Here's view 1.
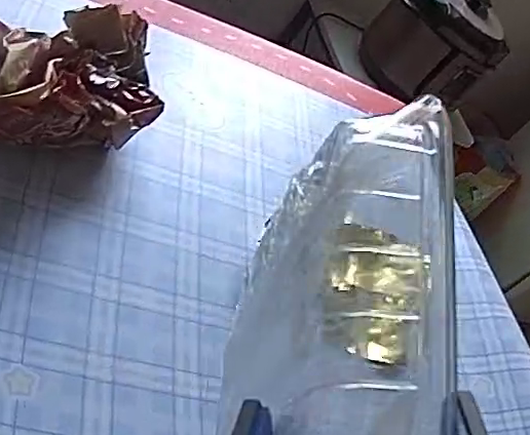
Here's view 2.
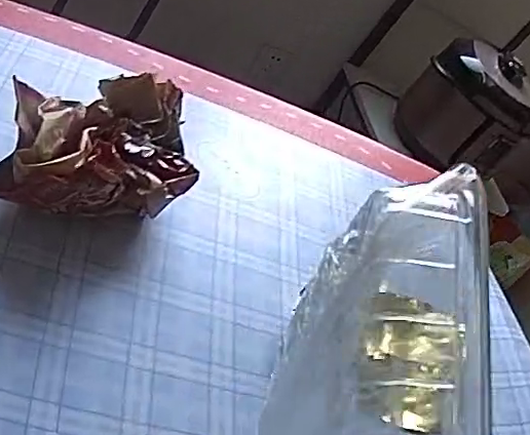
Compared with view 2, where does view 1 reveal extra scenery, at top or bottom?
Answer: bottom
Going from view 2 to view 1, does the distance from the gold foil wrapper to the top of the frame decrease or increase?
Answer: decrease
